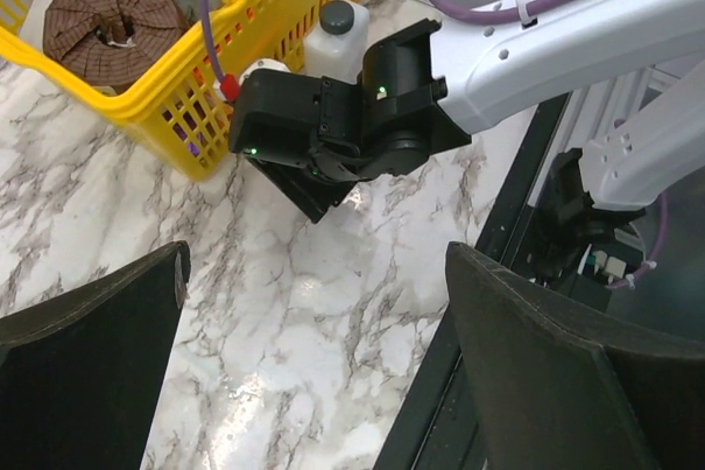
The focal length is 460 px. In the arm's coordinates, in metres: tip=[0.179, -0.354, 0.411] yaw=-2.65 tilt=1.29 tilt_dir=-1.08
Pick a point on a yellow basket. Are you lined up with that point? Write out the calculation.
Yellow basket: at (170, 111)
Going straight down, the gripper lands at: (326, 356)
Error right in the picture: about -0.142 m
Error up in the picture: about 0.195 m
Picture right, in the arm's axes = (cos(yaw), sin(yaw)) = (cos(-2.65), sin(-2.65)) = (-0.882, -0.472)
Picture up, in the arm's axes = (-sin(yaw), cos(yaw)) = (0.472, -0.882)
Move = error right * picture right + error up * picture up = -0.142 * (-0.882, -0.472) + 0.195 * (0.472, -0.882) = (0.217, -0.105) m
Target = tip + move = (0.179, -0.354) + (0.217, -0.105) = (0.396, -0.459) m
Distance to move = sqrt(0.217^2 + (-0.105)^2) = 0.241 m
Lined up (within 0.02 m)? 0.241 >= 0.02, so no
